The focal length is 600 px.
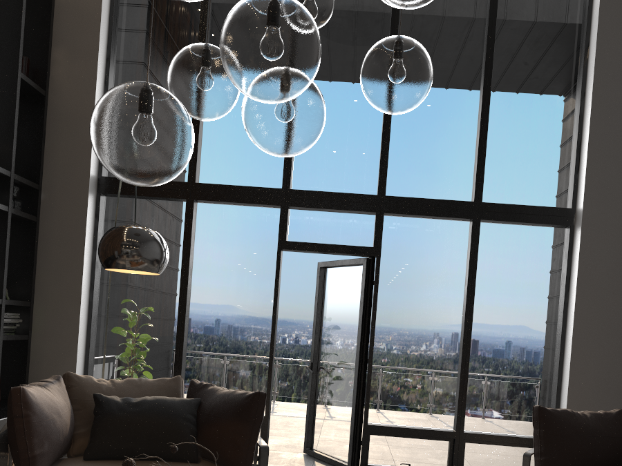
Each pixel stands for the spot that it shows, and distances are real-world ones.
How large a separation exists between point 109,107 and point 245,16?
36cm

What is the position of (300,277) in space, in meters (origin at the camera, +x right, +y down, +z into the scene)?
(-0.38, 1.69, 23.11)

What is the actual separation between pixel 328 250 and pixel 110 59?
2.62 metres

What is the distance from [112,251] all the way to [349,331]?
3242 millimetres

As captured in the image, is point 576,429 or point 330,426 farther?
point 330,426

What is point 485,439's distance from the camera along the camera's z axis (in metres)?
5.11

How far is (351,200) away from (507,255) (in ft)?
4.90

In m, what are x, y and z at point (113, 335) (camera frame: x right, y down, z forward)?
(-1.82, 0.94, 5.56)

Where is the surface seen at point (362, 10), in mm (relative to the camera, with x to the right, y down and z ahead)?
(471, -1981, 5892)

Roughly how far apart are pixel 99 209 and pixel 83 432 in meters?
2.56

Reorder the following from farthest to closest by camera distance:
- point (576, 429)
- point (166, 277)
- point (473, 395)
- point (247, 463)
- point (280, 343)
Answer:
point (280, 343)
point (166, 277)
point (473, 395)
point (576, 429)
point (247, 463)

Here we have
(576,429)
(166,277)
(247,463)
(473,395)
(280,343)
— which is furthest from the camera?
(280,343)

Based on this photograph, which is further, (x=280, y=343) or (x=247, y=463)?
(x=280, y=343)

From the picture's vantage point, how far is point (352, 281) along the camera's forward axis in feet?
18.8

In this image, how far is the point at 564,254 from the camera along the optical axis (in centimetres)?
542

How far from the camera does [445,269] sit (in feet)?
18.0

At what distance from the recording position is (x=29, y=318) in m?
5.32

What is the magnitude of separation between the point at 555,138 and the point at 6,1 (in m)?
4.74

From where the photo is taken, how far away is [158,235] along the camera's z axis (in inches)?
113

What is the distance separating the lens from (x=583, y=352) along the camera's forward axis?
5.02m

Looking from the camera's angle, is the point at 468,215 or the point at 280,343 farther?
the point at 280,343

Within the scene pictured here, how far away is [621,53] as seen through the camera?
541 centimetres

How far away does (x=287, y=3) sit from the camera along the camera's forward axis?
1.44 meters
